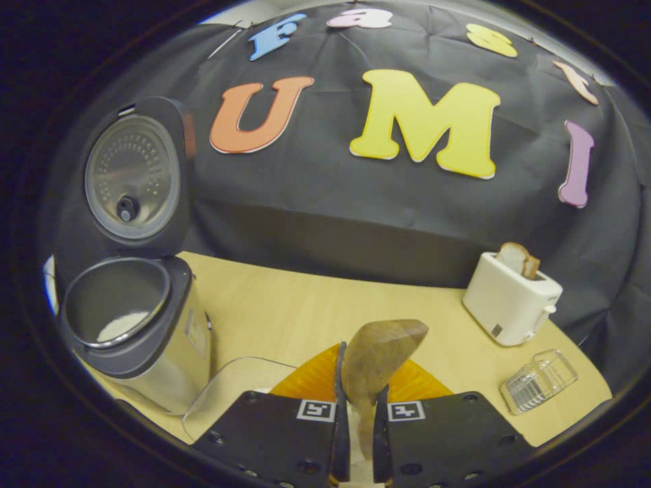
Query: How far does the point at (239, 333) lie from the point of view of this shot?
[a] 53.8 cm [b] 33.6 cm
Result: [b]
